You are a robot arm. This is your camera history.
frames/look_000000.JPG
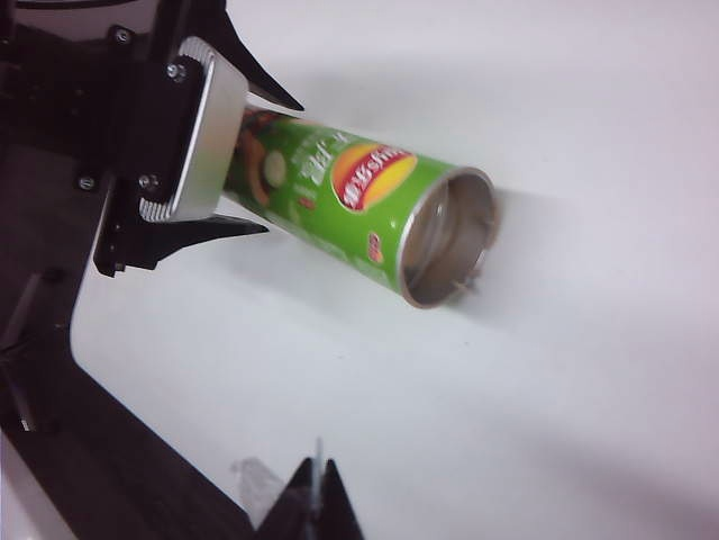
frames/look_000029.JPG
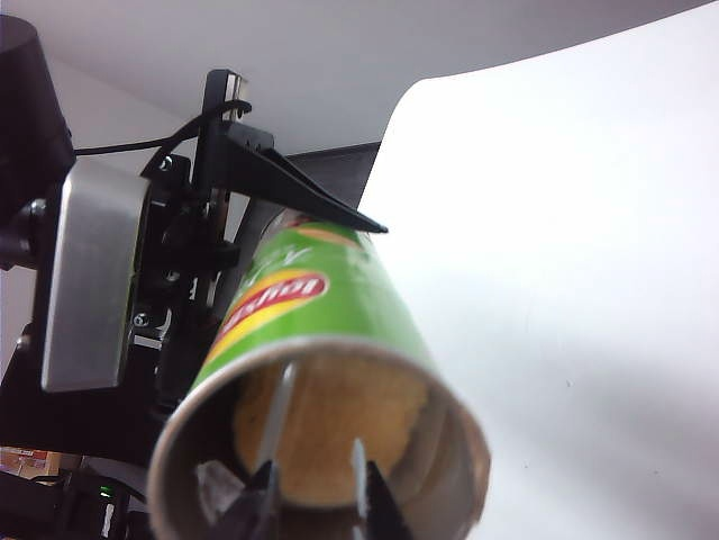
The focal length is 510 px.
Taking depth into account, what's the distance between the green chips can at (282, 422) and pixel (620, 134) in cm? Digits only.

33.4

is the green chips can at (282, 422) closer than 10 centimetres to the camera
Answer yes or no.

No

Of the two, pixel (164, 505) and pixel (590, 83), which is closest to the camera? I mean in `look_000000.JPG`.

pixel (590, 83)

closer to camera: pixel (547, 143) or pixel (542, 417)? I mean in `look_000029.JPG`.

pixel (542, 417)

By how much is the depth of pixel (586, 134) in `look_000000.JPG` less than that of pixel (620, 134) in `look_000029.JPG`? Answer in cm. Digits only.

11.7

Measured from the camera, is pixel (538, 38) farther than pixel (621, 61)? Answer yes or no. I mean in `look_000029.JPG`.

Yes

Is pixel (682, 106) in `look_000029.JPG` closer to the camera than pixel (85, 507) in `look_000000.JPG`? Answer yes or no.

Yes

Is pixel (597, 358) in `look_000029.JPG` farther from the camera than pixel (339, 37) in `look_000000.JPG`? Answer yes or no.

No

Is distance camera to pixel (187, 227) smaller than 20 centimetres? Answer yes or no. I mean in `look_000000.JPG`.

No

